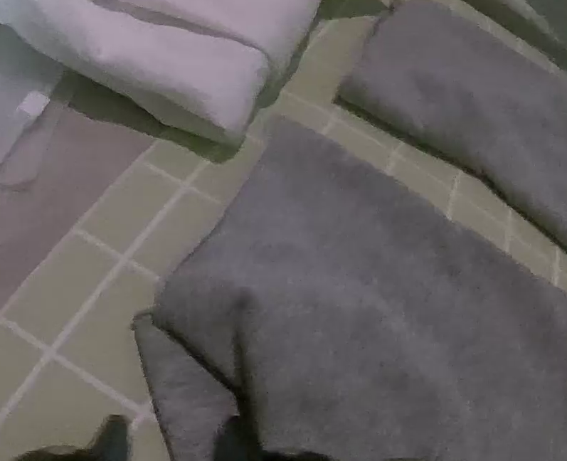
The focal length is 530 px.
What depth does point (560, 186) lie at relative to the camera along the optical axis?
33.5 centimetres

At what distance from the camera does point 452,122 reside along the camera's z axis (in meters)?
0.322

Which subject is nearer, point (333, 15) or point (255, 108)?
point (255, 108)

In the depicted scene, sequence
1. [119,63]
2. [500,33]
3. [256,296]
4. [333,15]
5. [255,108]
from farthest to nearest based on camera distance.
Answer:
[500,33], [333,15], [255,108], [119,63], [256,296]

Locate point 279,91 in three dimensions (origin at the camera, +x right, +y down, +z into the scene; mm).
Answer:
(0, -76, 284)

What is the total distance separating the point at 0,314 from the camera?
16.5 centimetres

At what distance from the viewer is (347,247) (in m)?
0.229

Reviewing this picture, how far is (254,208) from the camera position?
0.225 m

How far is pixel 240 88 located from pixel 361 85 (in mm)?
97

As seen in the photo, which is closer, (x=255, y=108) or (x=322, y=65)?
(x=255, y=108)

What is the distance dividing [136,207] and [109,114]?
0.180 ft

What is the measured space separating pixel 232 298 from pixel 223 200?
0.177ft

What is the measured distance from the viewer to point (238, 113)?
0.232 m

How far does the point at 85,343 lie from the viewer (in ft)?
0.558

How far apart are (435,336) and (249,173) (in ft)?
0.353

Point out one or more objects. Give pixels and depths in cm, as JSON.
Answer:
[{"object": "grey garment", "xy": [425, 299], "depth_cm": 22.9}]

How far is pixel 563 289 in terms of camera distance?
27.3cm

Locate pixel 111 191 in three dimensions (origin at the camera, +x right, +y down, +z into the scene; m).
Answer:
(-0.070, -0.017, 0.210)
